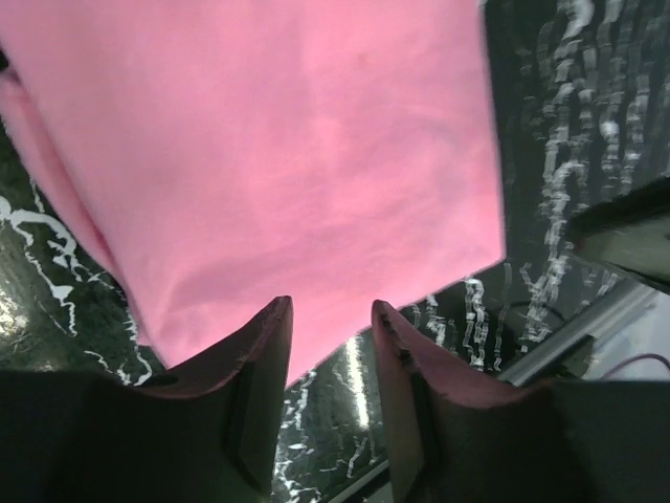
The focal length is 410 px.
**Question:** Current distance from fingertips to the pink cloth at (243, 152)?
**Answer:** 9.2 cm.

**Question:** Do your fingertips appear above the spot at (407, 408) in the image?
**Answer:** Yes.

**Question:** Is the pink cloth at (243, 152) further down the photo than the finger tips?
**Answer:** No.

